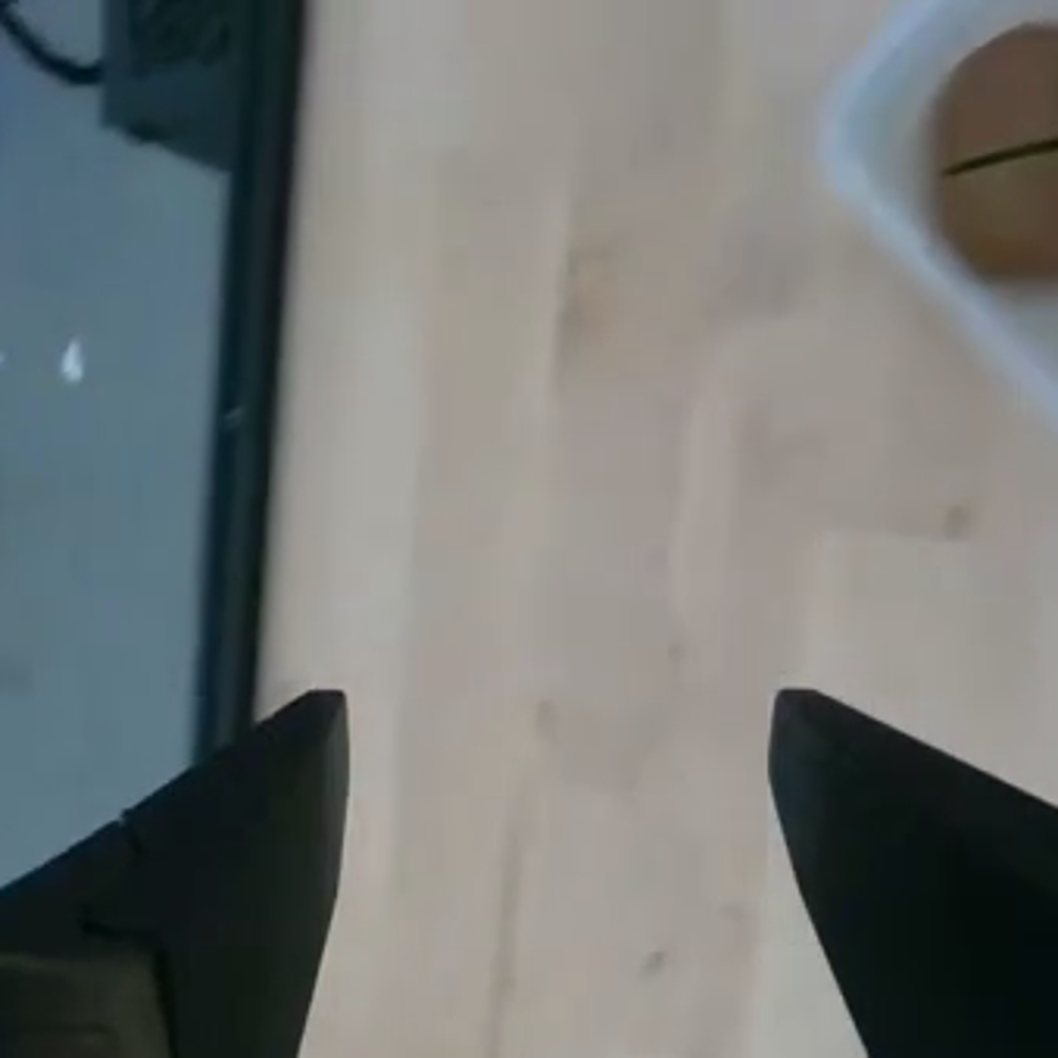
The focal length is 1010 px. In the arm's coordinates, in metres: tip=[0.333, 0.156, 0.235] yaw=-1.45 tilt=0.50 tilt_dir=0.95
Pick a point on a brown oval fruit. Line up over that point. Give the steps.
Brown oval fruit: pixel (1040, 95)
Going straight down, the gripper lands at: (788, 613)
Error right in the image ≈ 0.068 m
Error up in the image ≈ 0.135 m
Image right, in the arm's axes = (cos(yaw), sin(yaw)) = (cos(-1.45), sin(-1.45)) = (0.121, -0.993)
Image up, in the arm's axes = (-sin(yaw), cos(yaw)) = (0.993, 0.121)
Move = error right · image right + error up · image up = 0.068 · (0.121, -0.993) + 0.135 · (0.993, 0.121) = (0.142, -0.051) m
Target = tip + move = (0.333, 0.156) + (0.142, -0.051) = (0.475, 0.105) m
Length of the move = √(0.142² + (-0.051)²) = 0.151 m
Lined up before moving (within 0.02 m)? 0.151 ≥ 0.02, so no
